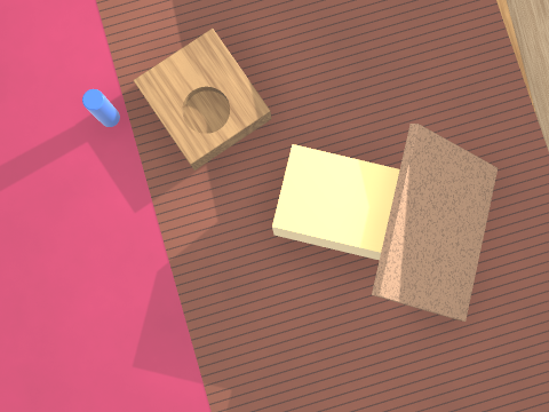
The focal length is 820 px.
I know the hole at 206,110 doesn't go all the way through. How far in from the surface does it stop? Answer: 1.3 cm
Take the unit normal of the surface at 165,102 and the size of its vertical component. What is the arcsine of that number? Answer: 90 degrees
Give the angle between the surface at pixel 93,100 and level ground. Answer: 0 degrees
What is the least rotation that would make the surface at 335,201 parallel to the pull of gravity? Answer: 90 degrees
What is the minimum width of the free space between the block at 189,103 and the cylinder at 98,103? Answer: 2.7 cm
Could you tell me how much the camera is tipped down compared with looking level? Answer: 82 degrees
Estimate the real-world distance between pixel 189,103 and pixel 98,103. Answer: 8.3 cm
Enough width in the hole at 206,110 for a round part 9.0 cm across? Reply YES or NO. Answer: NO
